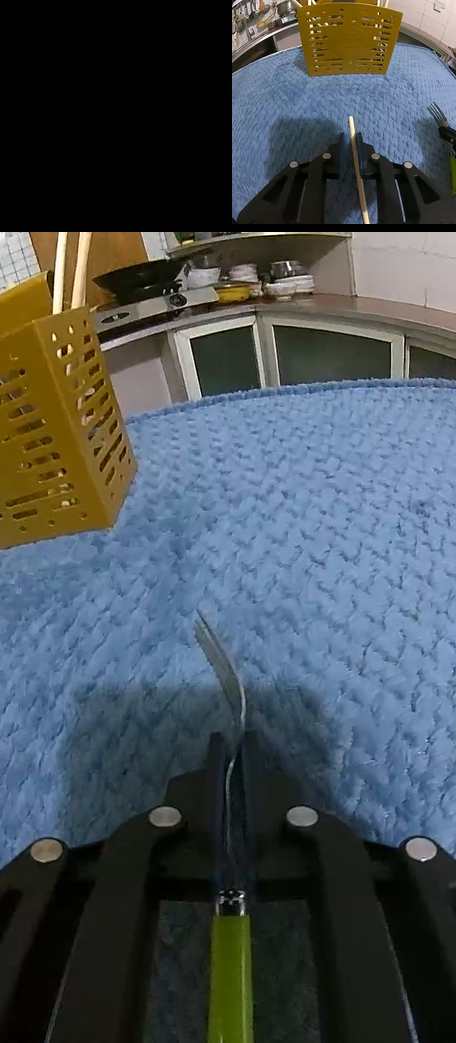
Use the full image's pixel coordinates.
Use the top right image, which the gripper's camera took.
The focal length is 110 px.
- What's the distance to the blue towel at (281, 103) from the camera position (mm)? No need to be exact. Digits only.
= 153
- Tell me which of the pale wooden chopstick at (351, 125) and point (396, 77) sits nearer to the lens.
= pale wooden chopstick at (351, 125)
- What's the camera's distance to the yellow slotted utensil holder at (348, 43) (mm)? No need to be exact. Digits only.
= 137
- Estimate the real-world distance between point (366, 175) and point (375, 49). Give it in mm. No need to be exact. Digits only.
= 178
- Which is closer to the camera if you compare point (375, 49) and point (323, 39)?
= point (323, 39)
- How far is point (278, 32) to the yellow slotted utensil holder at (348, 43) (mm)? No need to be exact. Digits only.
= 881
